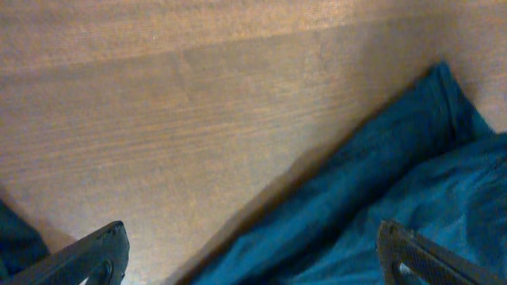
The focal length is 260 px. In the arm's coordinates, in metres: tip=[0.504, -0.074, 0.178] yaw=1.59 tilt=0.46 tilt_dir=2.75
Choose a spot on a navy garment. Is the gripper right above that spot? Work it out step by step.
Navy garment: at (416, 172)
Where the gripper would land: (219, 167)
Error right in the image ≈ 0.232 m
Error up in the image ≈ -0.006 m
Image right, in the arm's axes = (cos(yaw), sin(yaw)) = (cos(1.59), sin(1.59)) = (-0.019, 1.000)
Image up, in the arm's axes = (-sin(yaw), cos(yaw)) = (-1.000, -0.019)
Move = error right × image right + error up × image up = 0.232 × (-0.019, 1.000) + (-0.006) × (-1.000, -0.019) = (0.002, 0.232) m
Target = tip + move = (0.504, -0.074) + (0.002, 0.232) = (0.506, 0.158) m
Distance to move = √(0.002² + 0.232²) = 0.232 m
Lined up (within 0.02 m)? 0.232 ≥ 0.02, so no
